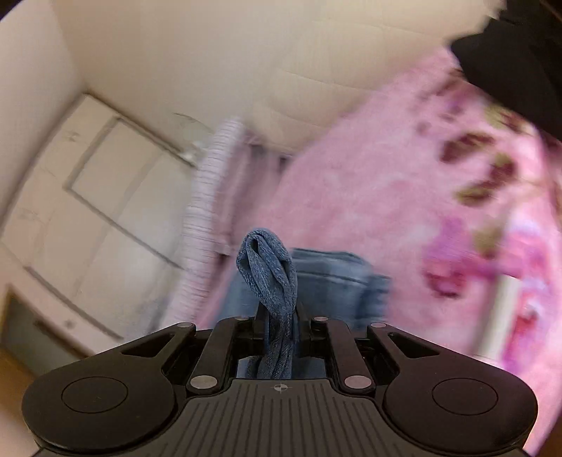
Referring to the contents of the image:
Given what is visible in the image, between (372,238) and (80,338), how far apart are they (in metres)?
2.651

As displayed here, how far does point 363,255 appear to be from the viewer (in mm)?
256

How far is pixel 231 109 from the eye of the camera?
1.252m

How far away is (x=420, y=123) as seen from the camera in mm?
263

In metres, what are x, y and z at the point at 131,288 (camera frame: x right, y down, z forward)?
(-1.323, 0.400, 2.027)

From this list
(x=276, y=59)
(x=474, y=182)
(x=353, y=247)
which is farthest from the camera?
(x=276, y=59)

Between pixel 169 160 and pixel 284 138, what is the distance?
1.740 metres

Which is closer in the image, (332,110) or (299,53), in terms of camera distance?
(299,53)

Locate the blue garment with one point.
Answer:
(268, 270)

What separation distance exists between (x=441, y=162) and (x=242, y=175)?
2.637ft

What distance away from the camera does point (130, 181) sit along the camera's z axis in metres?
2.056

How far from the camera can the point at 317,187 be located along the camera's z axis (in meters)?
0.516

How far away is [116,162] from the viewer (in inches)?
78.53

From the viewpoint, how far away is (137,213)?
207.8cm

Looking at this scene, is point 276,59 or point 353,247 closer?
point 353,247

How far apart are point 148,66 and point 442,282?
1754mm

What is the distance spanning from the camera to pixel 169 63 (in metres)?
1.079

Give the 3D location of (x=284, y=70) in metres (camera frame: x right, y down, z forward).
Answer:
(0.012, -0.480, 0.616)
